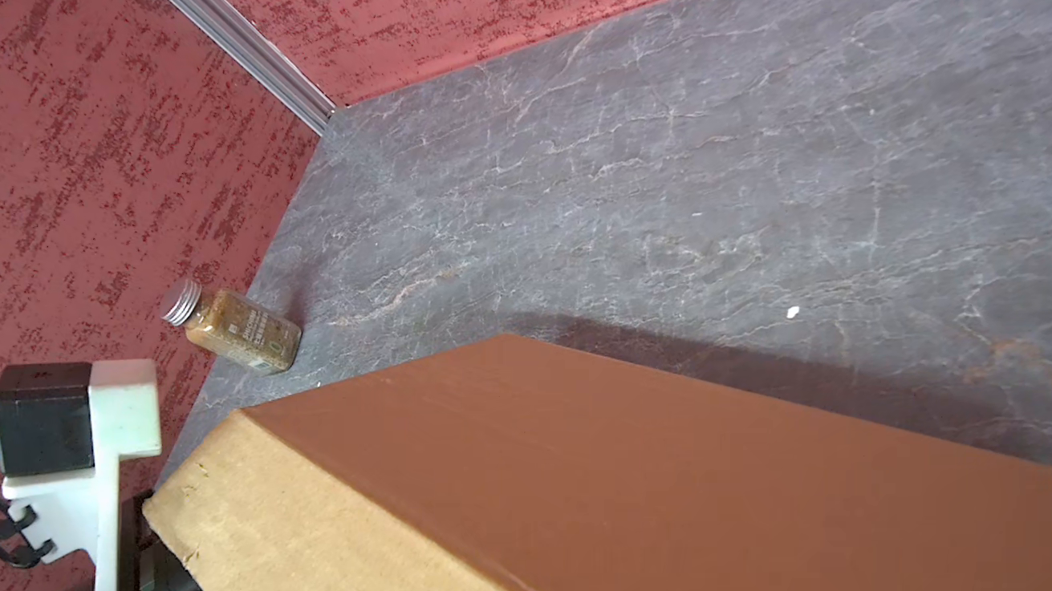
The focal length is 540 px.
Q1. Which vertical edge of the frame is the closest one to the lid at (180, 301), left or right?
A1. Left

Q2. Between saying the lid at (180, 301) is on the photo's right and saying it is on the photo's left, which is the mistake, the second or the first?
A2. The first

